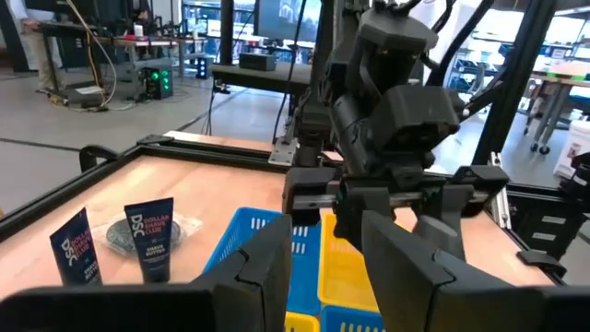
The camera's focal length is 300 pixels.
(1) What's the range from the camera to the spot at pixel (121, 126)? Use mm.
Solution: 3217 mm.
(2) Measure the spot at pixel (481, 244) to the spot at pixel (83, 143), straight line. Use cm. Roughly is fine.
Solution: 319 cm.
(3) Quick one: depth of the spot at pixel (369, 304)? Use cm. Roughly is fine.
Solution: 34 cm.
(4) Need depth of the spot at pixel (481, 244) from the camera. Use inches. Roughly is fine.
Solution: 18 in.
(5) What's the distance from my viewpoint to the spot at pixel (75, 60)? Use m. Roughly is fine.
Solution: 4.18 m.
